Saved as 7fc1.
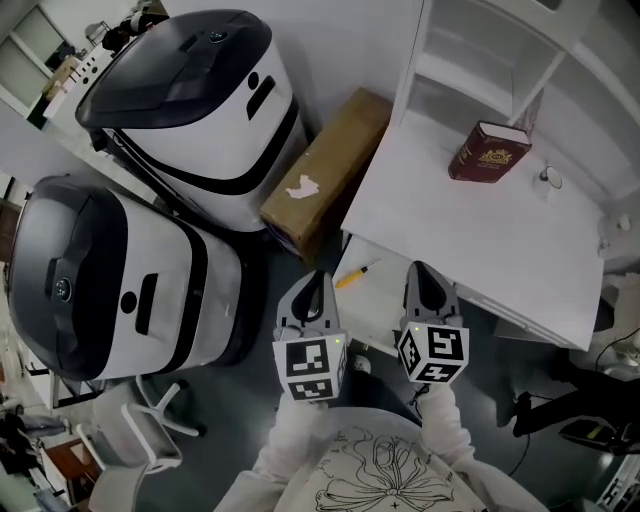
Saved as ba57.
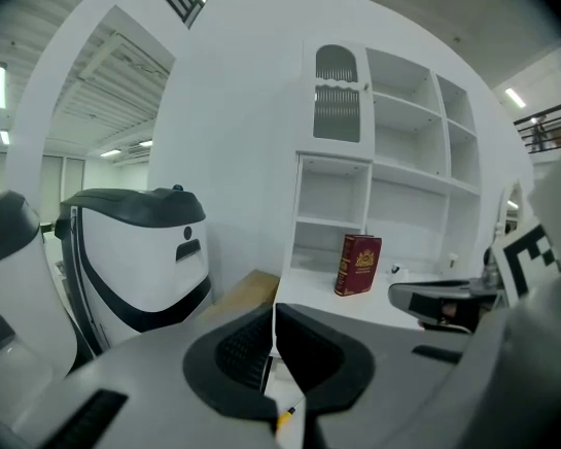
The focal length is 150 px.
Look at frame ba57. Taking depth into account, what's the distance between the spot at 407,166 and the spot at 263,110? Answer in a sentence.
The distance is about 35.4 inches.
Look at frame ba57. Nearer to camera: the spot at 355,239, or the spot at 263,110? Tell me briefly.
Going with the spot at 355,239.
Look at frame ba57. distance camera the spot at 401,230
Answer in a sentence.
The camera is 30.8 inches from the spot at 401,230.
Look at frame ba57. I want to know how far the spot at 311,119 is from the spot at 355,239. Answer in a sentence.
They're about 18.8 inches apart.
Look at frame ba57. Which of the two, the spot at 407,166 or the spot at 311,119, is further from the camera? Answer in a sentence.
It's the spot at 407,166.
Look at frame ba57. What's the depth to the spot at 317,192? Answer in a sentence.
The spot at 317,192 sits about 32.0 inches away.
